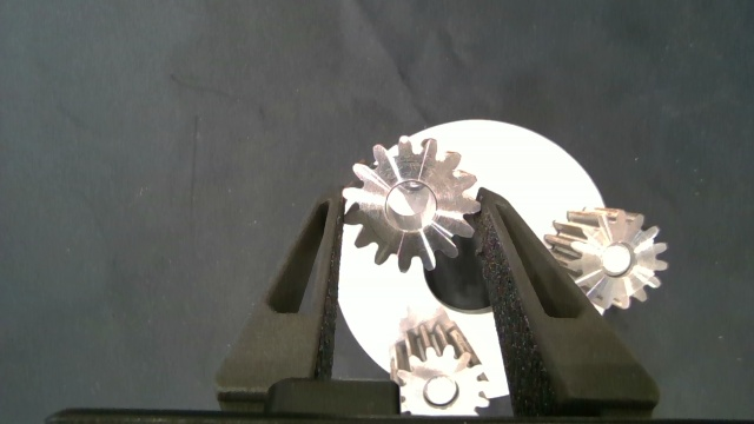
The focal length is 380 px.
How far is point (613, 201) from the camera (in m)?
0.19
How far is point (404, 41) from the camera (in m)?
0.19
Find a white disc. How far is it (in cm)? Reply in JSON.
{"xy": [520, 164], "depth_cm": 18.3}
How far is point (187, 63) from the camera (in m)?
0.18
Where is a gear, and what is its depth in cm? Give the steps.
Position in the image: (409, 211)
Edges: (351, 208), (471, 198)
Apparent size = √((471 − 351)² + (208 − 198)²) = 120 px
True size ≈ 3.4 cm
Depth = focal length × true size / apparent size = 380 × 3.4 / 120 = 10.8 cm
